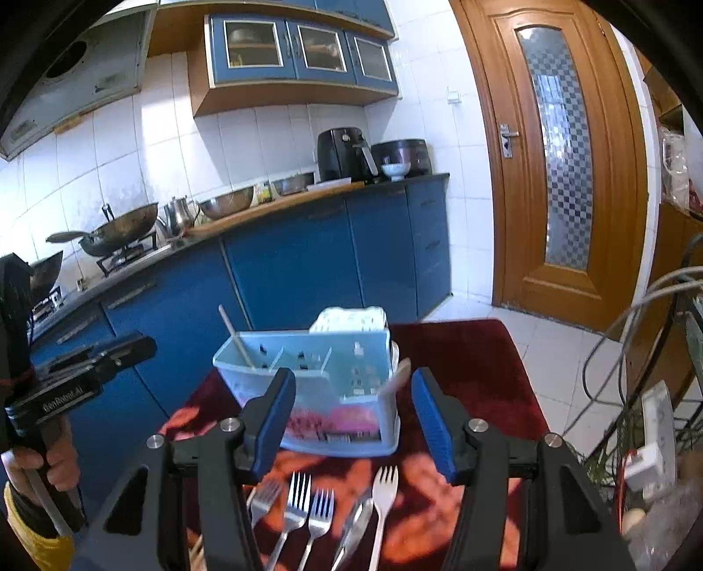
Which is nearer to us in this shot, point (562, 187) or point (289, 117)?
point (562, 187)
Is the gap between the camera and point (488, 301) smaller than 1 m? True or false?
false
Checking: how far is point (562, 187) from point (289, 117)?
1.431 m
